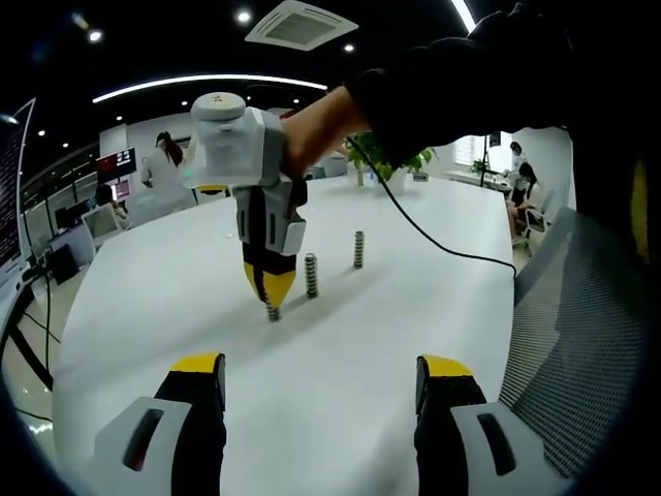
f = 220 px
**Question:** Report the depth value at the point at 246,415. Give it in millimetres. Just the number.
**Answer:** 136

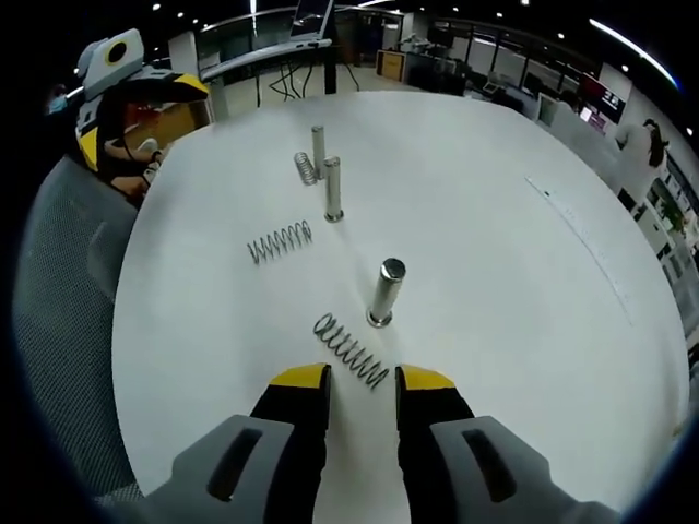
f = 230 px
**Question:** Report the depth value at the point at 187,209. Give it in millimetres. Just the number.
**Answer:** 211

